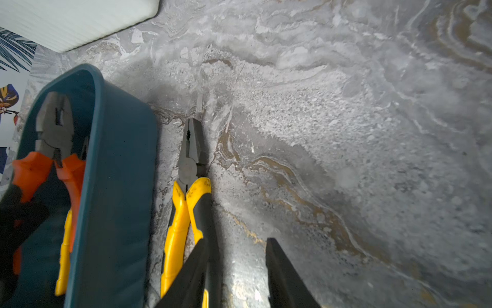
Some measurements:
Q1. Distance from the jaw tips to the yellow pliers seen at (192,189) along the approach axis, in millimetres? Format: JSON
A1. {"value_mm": 47}

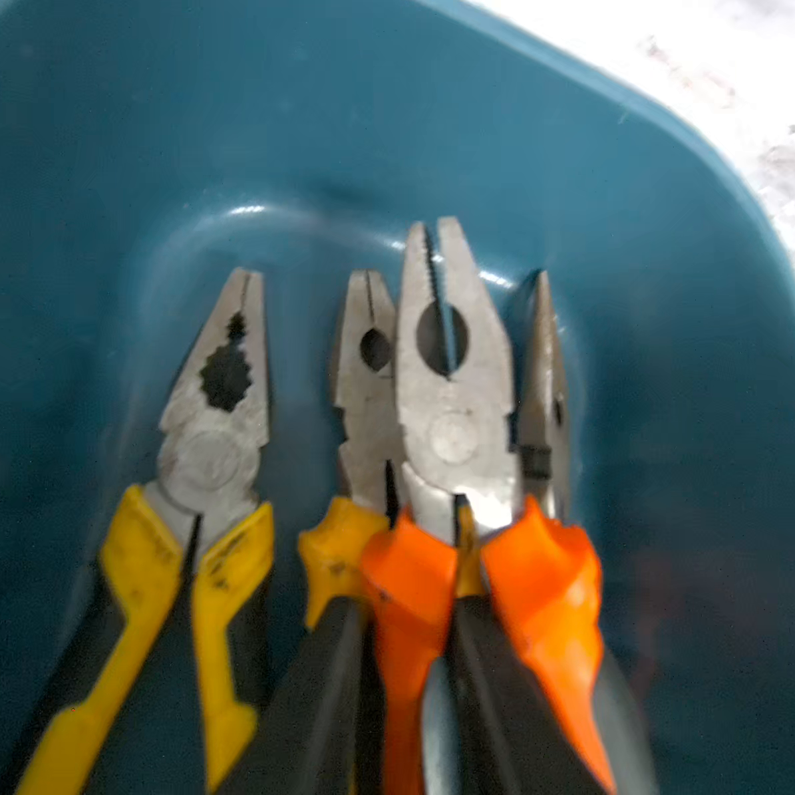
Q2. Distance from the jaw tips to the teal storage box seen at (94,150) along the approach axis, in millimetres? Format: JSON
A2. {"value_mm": 28}

